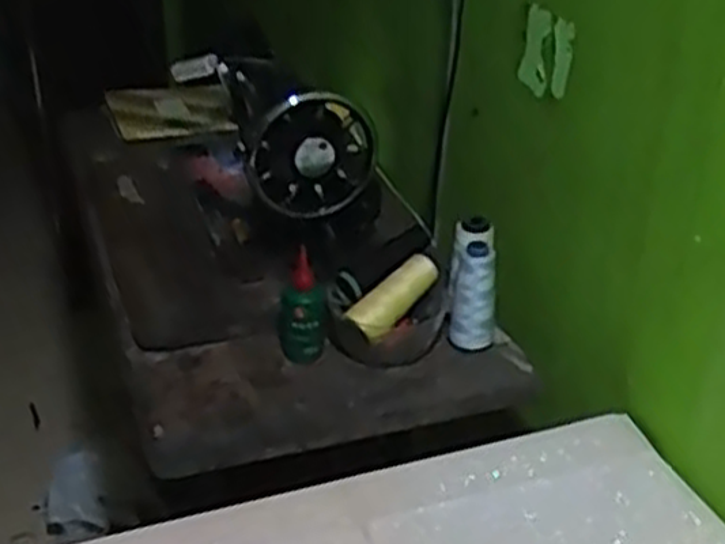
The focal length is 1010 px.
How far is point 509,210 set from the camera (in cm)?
113.7

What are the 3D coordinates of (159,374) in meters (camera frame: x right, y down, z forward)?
(-0.197, 0.100, 0.984)

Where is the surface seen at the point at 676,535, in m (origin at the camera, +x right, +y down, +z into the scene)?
(0.255, 0.213, 0.809)

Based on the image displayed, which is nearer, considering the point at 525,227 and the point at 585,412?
the point at 585,412

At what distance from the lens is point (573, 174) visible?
1.03 metres

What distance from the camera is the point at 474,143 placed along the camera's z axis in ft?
3.97

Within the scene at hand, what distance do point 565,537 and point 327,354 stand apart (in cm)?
31.6

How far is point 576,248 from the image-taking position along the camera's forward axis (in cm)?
101.6

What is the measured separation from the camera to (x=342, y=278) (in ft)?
3.38

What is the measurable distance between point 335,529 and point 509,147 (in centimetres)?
51.2

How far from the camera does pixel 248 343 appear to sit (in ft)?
3.44

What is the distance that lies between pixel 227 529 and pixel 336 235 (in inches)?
16.37

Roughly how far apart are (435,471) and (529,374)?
0.669 feet

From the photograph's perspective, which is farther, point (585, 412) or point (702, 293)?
point (585, 412)

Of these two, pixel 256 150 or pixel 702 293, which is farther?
pixel 256 150

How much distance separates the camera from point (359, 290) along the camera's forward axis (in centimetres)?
103.5

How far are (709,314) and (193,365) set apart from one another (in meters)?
0.50

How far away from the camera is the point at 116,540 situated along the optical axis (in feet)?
2.58

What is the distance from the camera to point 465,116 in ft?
3.99

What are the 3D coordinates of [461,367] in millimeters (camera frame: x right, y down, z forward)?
(101, 97, 1020)

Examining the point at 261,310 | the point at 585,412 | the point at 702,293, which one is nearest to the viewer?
the point at 702,293

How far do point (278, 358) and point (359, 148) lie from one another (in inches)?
9.58

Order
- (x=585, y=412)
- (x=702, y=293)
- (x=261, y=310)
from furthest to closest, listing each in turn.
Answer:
(x=261, y=310) > (x=585, y=412) > (x=702, y=293)
